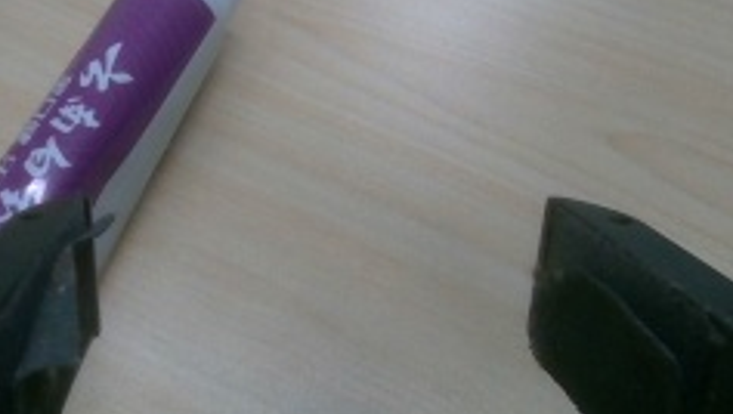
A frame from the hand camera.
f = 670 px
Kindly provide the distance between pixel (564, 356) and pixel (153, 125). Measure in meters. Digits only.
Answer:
0.100
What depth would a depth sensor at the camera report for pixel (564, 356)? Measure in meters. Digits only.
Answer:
0.093
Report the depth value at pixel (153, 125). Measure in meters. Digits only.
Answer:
0.149
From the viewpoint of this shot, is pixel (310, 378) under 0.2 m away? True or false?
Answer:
true
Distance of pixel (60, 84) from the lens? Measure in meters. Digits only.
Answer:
0.140
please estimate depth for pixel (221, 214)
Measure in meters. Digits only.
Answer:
0.162
